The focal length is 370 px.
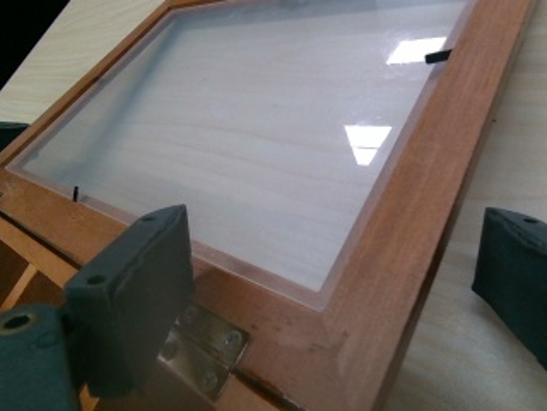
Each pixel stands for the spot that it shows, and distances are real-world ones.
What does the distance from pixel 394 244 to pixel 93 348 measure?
5.8 centimetres

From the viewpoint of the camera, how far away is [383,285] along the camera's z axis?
0.228 feet

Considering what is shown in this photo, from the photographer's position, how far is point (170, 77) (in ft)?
0.853

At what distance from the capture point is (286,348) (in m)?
0.070

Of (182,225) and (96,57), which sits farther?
(96,57)

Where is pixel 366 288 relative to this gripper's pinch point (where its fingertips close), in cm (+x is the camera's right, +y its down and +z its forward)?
(0.1, 0.8, -4.1)

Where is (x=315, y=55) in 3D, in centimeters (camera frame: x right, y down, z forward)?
(2.2, -7.9, 19.4)

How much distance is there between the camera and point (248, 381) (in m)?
0.069

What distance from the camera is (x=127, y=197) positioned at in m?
0.219

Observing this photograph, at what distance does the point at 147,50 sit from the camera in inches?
11.78

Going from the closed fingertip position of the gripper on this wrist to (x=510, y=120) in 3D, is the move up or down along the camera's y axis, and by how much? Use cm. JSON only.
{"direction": "up", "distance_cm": 3.8}

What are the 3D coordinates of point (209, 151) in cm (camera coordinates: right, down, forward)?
(-3.4, -2.9, 20.3)

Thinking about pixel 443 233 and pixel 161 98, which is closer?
pixel 443 233

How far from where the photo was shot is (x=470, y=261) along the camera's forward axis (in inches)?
4.40

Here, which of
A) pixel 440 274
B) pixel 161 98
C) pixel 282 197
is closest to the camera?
pixel 440 274

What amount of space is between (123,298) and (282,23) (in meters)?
0.204

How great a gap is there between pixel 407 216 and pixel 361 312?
0.88 inches

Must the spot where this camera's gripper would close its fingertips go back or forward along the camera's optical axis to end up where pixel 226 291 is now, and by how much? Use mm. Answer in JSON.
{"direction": "back", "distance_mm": 26}

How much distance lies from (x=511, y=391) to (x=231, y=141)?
0.158 metres

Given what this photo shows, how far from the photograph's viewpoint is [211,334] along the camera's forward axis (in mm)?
79

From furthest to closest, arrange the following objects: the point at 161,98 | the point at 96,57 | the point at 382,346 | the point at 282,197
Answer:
the point at 96,57, the point at 161,98, the point at 282,197, the point at 382,346

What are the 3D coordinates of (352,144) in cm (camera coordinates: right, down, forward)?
(3.4, -2.6, 15.6)

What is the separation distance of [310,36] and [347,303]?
174 millimetres

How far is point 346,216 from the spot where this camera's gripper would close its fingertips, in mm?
33

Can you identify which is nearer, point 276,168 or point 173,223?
point 173,223

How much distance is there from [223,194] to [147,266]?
0.111 m

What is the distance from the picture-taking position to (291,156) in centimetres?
17.1
